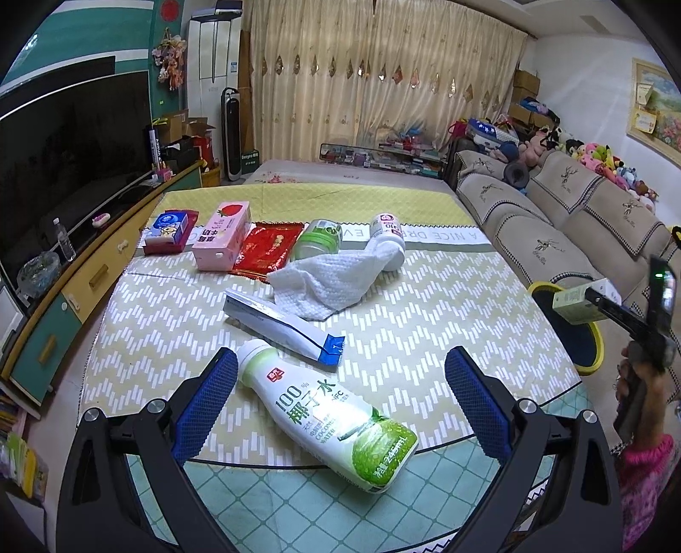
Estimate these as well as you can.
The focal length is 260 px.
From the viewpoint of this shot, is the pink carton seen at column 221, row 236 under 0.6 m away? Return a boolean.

true

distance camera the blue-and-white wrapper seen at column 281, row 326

around 0.238 m

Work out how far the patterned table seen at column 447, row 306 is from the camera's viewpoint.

around 0.311 m

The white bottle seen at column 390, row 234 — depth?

around 0.334 m

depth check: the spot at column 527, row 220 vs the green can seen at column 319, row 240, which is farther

the spot at column 527, row 220

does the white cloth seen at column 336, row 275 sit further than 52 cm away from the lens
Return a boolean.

false

